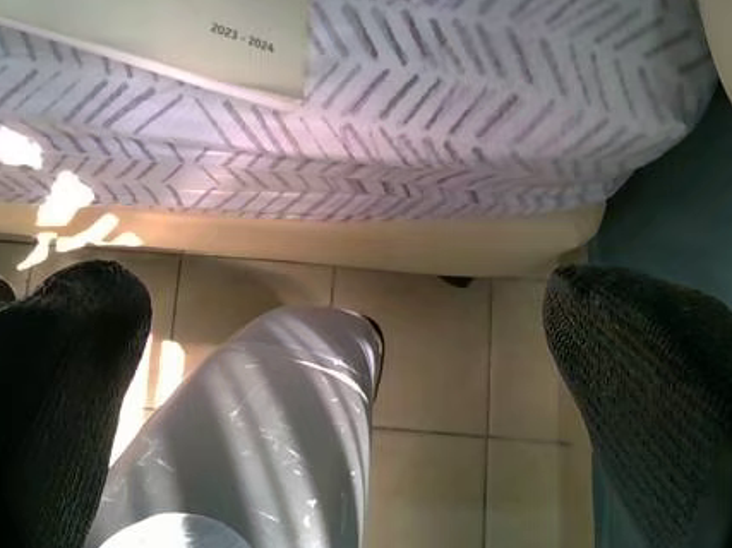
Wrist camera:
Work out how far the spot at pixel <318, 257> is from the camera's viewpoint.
77.6 centimetres
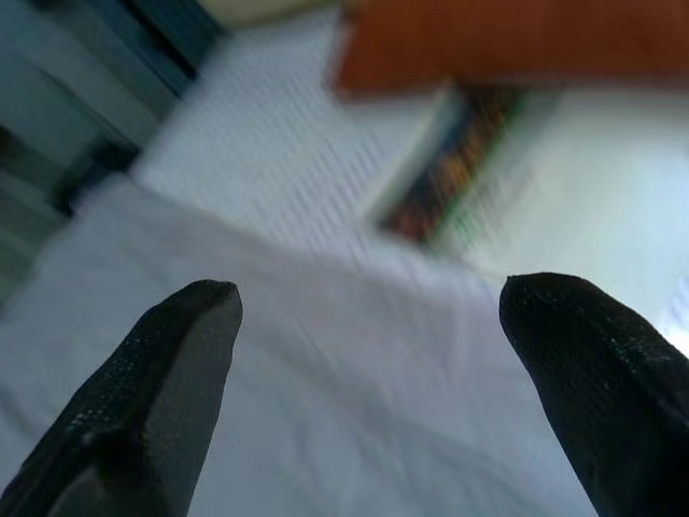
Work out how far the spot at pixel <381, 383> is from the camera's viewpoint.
33.6 centimetres
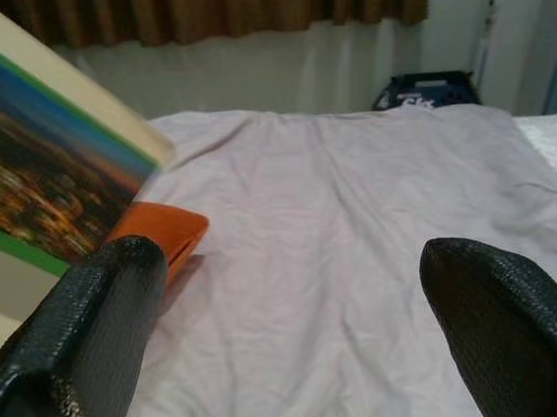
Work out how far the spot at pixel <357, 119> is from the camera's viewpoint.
105.0 centimetres
